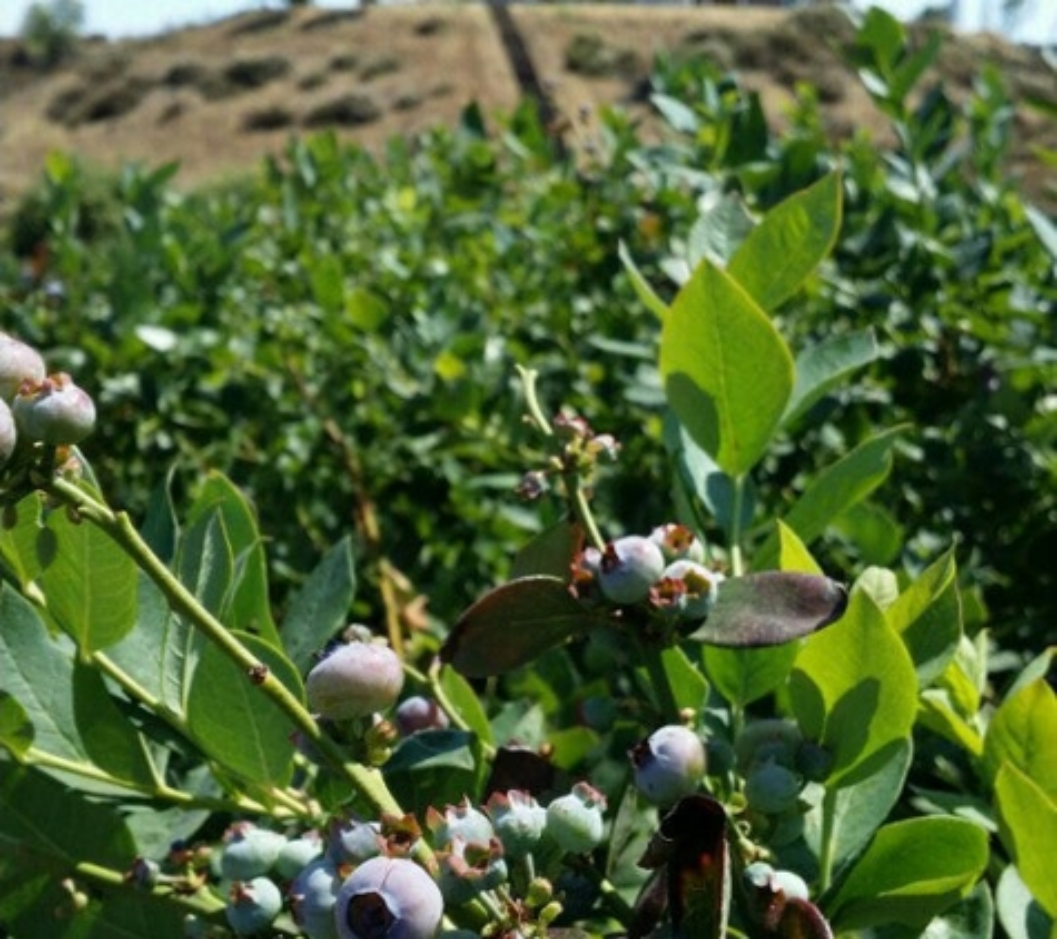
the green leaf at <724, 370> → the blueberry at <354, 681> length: 11.2cm
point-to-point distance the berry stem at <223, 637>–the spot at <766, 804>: 9.3cm
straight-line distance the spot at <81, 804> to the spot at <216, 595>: 4.7cm
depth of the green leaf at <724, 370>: 43.7cm
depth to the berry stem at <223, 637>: 36.6cm
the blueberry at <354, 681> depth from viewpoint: 36.2cm
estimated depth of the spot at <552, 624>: 38.6cm
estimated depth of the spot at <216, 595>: 41.2cm
